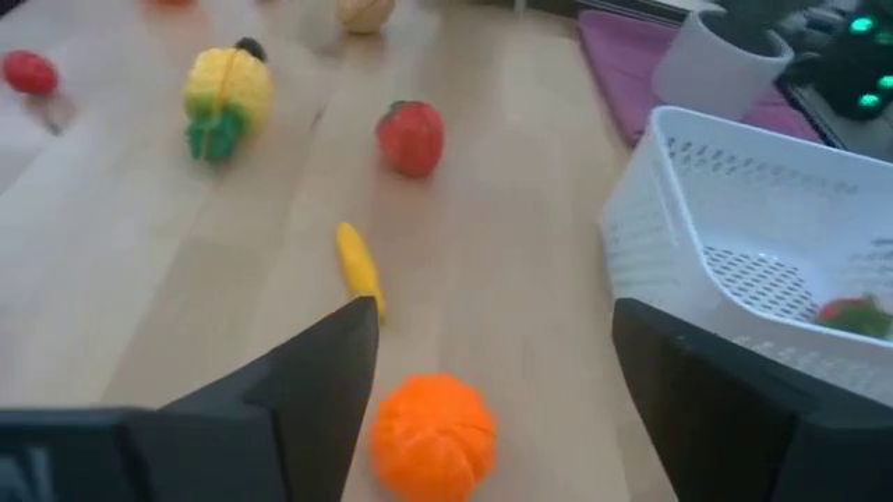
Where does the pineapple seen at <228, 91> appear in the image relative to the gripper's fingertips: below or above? Above.
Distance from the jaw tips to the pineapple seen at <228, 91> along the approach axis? Roughly 0.189 metres.
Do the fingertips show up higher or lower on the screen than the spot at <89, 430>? Higher.
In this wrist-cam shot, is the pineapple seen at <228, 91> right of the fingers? No.
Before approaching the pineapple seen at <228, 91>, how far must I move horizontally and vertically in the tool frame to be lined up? Left by 0.140 metres / up by 0.049 metres.
